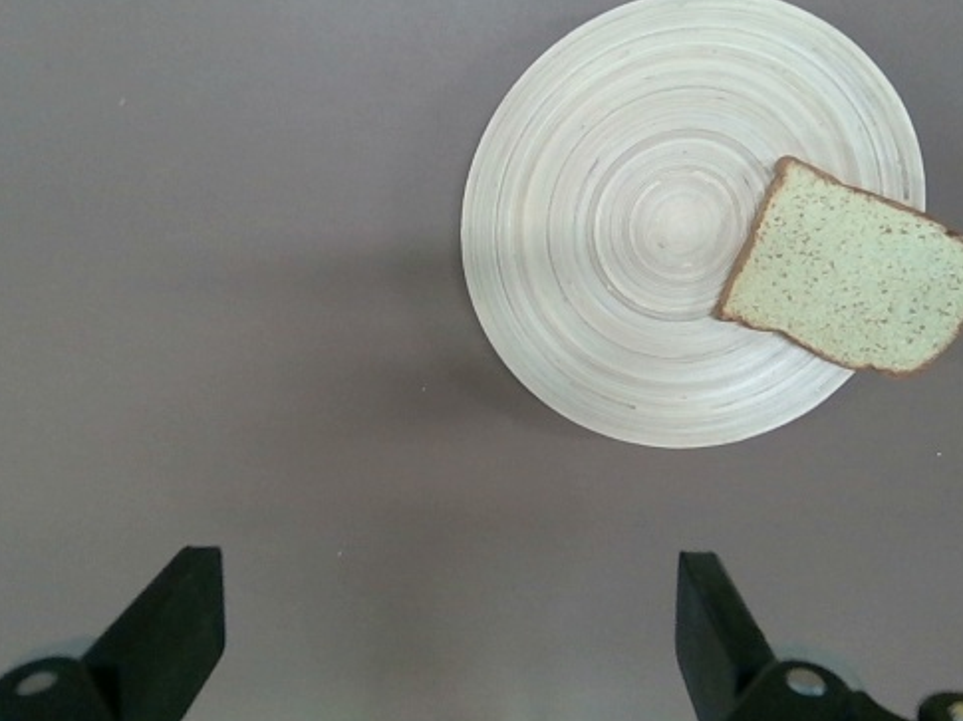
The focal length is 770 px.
If you stood in front of the camera looking at it, would the bread seen at (846,271) be on your left? yes
To close the sideways distance to the bread seen at (846,271), should the arm shift right or left as seen by the wrist camera? right
